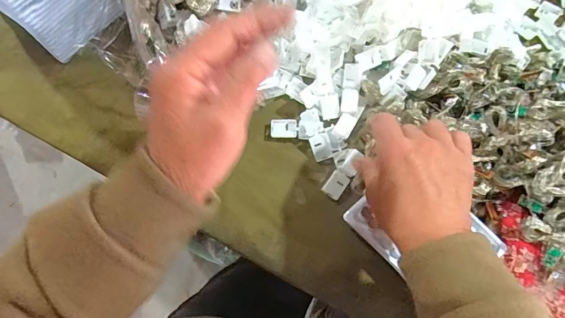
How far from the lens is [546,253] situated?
0.347 meters

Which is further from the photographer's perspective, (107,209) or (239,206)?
(239,206)

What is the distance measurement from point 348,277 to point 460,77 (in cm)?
23.2

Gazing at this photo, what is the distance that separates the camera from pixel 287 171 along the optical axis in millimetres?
386

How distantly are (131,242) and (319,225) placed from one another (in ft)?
0.645

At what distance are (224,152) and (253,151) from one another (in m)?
0.166

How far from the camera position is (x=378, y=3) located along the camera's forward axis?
0.375m

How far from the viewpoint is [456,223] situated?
27.2 cm

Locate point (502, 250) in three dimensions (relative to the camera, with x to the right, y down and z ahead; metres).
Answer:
(0.211, 0.088, 0.352)

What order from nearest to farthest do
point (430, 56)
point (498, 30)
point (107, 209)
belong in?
1. point (107, 209)
2. point (430, 56)
3. point (498, 30)

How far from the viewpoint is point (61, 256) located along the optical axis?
0.226 meters

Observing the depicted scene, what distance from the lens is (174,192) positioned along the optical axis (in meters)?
0.214

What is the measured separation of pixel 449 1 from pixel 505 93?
113 mm

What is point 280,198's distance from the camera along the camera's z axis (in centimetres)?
37.7

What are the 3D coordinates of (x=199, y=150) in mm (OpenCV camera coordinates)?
(-47, -5, 208)

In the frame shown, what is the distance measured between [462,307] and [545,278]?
18.6 cm

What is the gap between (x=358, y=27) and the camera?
384 mm

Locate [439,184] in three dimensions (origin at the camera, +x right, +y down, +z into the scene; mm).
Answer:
(119, 19, 279)

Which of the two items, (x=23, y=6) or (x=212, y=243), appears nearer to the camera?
(x=23, y=6)

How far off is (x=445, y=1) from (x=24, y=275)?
43.7cm

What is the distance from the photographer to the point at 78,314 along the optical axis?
0.723 feet

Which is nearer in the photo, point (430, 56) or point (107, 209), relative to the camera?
point (107, 209)

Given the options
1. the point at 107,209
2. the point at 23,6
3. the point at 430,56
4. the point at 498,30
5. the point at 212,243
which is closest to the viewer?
the point at 107,209
